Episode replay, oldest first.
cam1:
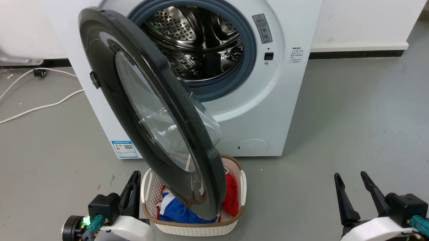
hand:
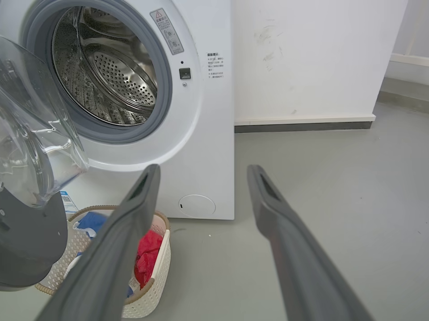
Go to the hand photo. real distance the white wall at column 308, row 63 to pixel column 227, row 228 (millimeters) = 770
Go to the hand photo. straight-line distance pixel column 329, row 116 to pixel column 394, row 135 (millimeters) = 306
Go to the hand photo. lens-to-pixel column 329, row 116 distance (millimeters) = 1098
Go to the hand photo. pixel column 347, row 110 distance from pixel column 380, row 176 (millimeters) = 369
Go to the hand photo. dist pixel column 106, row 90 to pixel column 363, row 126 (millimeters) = 1200
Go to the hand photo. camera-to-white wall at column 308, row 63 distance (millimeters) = 956
